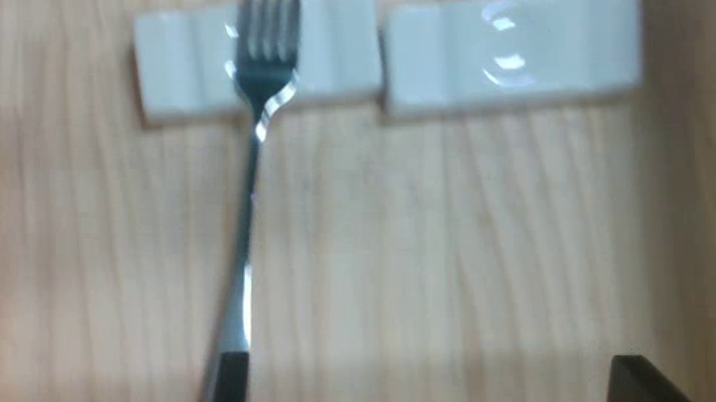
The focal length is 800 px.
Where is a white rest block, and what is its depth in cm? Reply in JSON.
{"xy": [483, 52], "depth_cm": 34.5}
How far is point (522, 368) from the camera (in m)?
0.34
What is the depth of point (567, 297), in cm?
34.8
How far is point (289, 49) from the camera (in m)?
0.35
